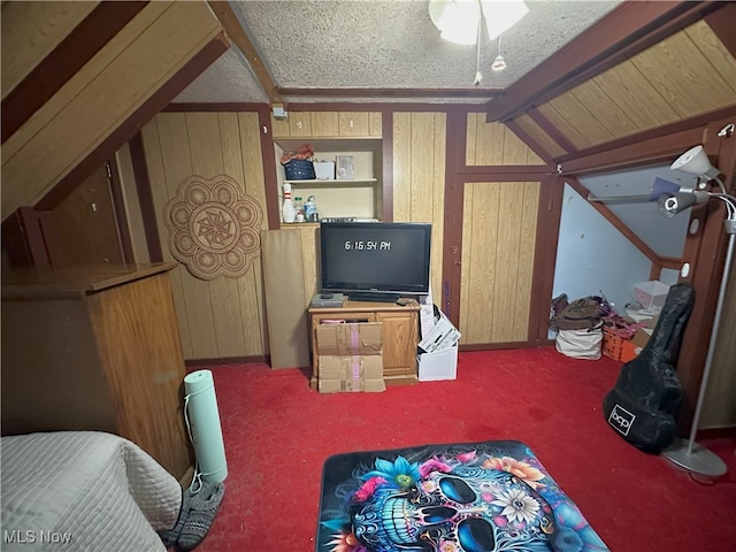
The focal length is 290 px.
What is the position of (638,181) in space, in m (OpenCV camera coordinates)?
(2.12, -0.74, 2.27)

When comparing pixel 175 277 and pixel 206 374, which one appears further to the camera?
pixel 175 277

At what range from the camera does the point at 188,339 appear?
9.05ft

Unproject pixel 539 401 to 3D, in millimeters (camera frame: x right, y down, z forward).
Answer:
(1292, 946, 2180)

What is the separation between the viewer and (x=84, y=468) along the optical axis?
86 centimetres

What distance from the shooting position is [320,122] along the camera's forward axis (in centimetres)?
252

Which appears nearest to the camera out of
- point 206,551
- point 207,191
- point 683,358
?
point 206,551

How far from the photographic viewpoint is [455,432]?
6.21 ft

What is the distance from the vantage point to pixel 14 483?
0.78 meters

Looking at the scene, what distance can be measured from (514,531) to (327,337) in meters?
1.59

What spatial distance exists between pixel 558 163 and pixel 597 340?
172 cm

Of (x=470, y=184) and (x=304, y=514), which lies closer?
(x=304, y=514)

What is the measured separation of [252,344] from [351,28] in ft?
8.45

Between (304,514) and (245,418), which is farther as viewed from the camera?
(245,418)

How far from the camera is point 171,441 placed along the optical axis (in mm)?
1434

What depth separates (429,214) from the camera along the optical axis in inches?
108

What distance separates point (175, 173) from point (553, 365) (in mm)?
3805

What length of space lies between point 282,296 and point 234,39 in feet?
6.06

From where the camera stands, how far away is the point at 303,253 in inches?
107

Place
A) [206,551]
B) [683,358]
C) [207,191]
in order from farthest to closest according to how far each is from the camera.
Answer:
1. [207,191]
2. [683,358]
3. [206,551]

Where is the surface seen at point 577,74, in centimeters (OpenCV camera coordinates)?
(123, -118, 170)

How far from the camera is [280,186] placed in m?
2.66

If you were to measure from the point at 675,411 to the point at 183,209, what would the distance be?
3.77 metres
